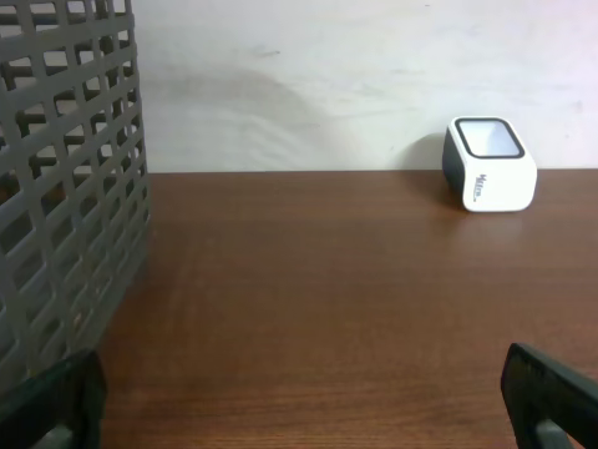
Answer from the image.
The grey basket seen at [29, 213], relative to the gripper: left side or right side?
(a) right
(b) left
Answer: b
Robot self-check: advance 30 centimeters in gripper direction; still short of the grey basket?
(a) No
(b) Yes
Answer: a
